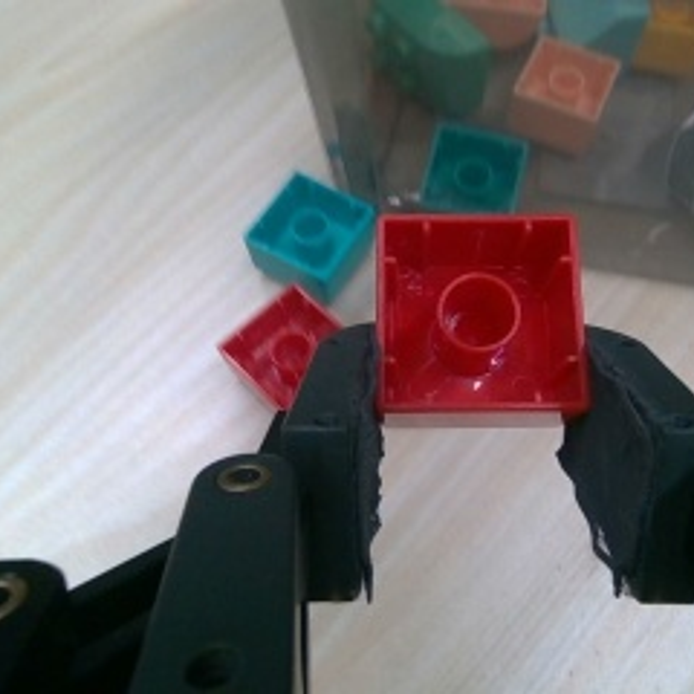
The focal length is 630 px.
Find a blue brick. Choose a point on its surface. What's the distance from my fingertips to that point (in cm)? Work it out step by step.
Where the fingertips would meet: at (475, 388), depth ~ 11.4 cm
Blue brick: at (307, 238), depth ~ 21.5 cm
Ahead = object depth - fingertip depth = 21.5 - 11.4 = 10.1 cm
Right of the fingertips ~ -4.9 cm
Down from the fingertips ~ -4.5 cm
Total distance = sqrt(ahead**2 + right**2 + down**2) = sqrt(10.1**2 + (-4.9)**2 + (-4.5)**2) = 12.1 cm
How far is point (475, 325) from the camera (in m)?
0.116
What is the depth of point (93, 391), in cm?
20.6
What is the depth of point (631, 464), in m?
0.081
